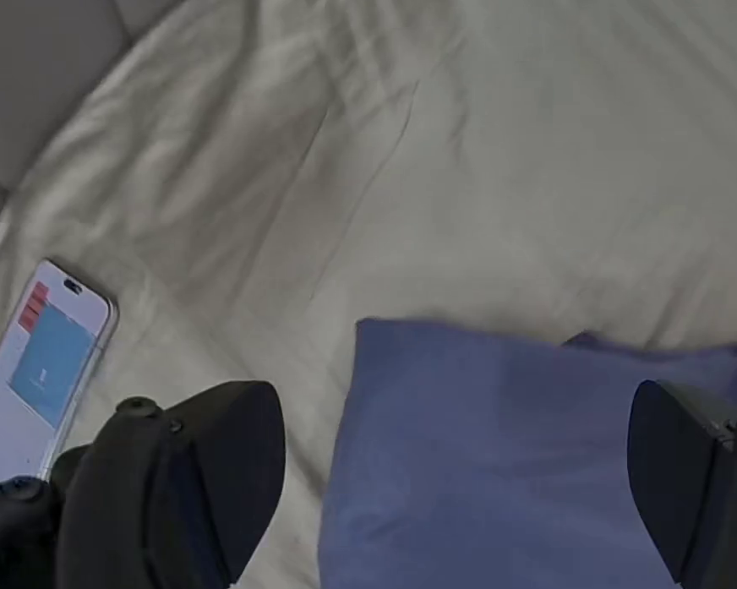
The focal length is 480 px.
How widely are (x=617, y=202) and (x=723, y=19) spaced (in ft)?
0.92

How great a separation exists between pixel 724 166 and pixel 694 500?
0.31 metres

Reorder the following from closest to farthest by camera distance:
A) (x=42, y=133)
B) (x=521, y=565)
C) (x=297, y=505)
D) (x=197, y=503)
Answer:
1. (x=197, y=503)
2. (x=521, y=565)
3. (x=297, y=505)
4. (x=42, y=133)

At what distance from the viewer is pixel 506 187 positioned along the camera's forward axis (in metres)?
0.28

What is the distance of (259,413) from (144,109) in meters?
0.30

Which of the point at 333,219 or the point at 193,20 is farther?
the point at 193,20

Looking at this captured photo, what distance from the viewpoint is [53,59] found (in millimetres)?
280

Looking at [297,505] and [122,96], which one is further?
[122,96]

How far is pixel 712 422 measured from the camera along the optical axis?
78mm

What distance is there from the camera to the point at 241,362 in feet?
0.85

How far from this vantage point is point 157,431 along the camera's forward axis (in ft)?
0.28

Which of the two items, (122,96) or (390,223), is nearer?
(390,223)

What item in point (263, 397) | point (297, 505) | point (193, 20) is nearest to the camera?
point (263, 397)

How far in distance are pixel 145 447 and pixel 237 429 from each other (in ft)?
0.09

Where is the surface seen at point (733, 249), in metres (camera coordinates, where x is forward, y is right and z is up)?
(0.255, 0.239, 0.017)

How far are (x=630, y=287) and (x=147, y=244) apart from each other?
11.60 inches

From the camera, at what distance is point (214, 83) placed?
0.32m

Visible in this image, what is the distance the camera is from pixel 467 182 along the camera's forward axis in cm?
28.6

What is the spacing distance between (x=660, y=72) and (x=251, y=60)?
0.33 m

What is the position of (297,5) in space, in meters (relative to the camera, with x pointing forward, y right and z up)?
(0.347, -0.068, 0.234)

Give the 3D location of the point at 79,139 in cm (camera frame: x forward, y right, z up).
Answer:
(31.6, -22.5, 10.1)

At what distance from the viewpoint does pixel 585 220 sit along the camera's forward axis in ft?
0.89

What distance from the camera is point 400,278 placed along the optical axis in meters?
0.27
